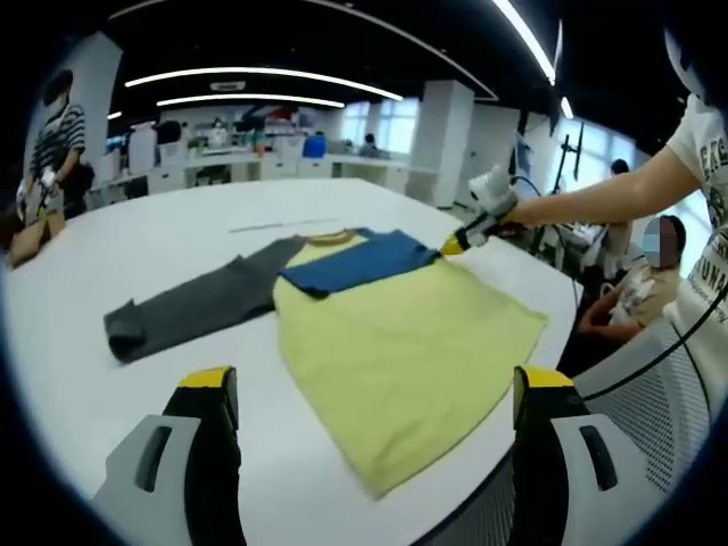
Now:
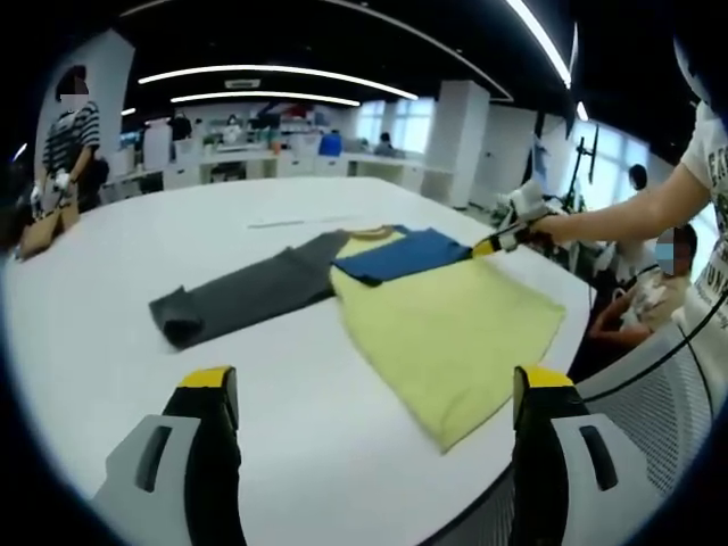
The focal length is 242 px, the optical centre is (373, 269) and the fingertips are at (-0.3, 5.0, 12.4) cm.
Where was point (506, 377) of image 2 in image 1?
[476, 396]
